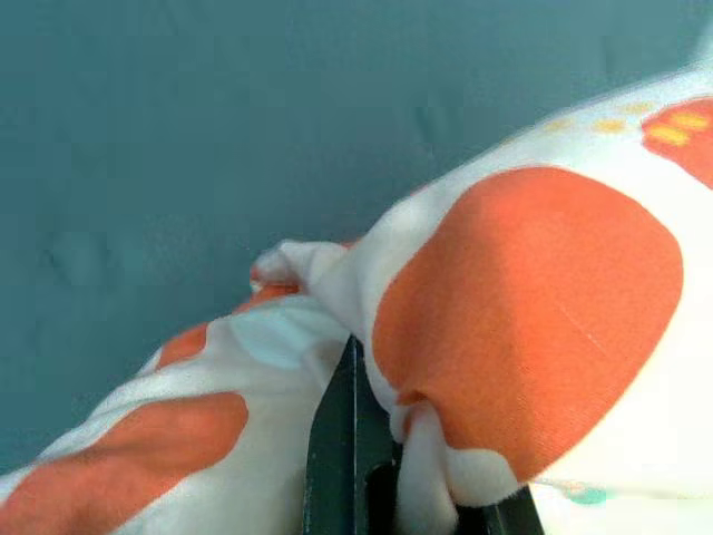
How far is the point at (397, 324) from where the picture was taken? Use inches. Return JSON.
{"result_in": 2.6}
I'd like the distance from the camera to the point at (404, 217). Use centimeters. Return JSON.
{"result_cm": 7.4}
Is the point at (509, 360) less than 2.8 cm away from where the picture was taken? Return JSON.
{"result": false}
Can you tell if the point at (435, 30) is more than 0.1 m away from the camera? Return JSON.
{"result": true}
